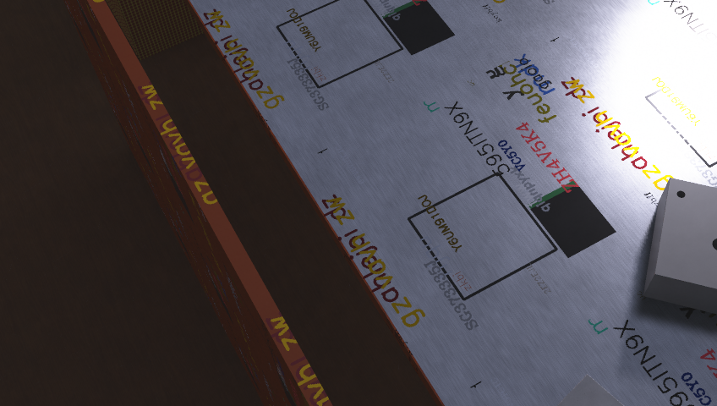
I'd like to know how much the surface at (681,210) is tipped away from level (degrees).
about 0 degrees
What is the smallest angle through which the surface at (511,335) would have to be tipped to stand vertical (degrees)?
about 90 degrees
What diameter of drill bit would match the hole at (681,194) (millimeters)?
about 10 millimetres
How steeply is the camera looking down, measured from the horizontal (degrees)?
about 59 degrees
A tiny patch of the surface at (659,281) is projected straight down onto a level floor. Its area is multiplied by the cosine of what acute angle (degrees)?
about 90 degrees
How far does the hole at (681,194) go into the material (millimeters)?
about 8 millimetres
